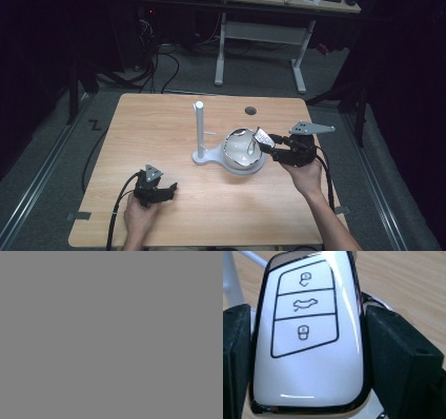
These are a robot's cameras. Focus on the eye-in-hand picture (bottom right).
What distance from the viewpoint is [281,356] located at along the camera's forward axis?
9.6cm

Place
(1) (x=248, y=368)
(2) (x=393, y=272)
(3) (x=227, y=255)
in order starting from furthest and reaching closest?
(2) (x=393, y=272), (3) (x=227, y=255), (1) (x=248, y=368)

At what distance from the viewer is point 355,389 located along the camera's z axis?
3.55 inches

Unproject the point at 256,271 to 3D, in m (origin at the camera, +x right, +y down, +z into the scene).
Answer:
(-0.121, -0.099, 0.429)

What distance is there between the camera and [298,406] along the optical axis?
0.292 feet

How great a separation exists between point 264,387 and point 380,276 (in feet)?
1.176

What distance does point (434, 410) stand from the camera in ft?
0.256

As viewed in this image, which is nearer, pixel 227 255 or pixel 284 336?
pixel 284 336

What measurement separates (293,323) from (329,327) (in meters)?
0.013

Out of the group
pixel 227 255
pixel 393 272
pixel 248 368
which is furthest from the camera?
pixel 393 272

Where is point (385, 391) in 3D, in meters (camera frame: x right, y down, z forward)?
(0.014, 0.016, 0.088)

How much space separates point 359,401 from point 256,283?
0.358 metres

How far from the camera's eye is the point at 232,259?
0.267 m

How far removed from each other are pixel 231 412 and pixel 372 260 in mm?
406

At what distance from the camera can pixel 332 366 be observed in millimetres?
93

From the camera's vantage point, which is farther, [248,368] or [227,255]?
[227,255]

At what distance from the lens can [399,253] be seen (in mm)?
461

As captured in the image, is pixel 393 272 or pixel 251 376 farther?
pixel 393 272

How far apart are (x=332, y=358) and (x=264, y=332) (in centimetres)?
2.7

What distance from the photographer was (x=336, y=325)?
99 millimetres

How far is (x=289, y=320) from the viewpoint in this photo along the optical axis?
104mm

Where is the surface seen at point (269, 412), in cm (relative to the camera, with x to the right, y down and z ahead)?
(-2.1, 2.5, 9.0)

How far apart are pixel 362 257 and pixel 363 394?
1.275 feet
